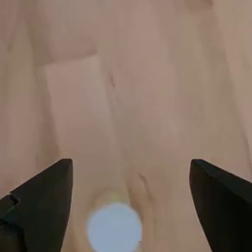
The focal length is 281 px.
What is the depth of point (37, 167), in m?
0.194
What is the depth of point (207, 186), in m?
0.091
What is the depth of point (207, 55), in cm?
20.7
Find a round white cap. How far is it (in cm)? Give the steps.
Pixel: (115, 229)
Opposite edges: (87, 231), (141, 231)
Size in the image = 141 - 87 = 54 px
Real size: about 2.6 cm
Depth = focal length * real size / size in the image = 281 * 2.6 / 54 = 13.5 cm
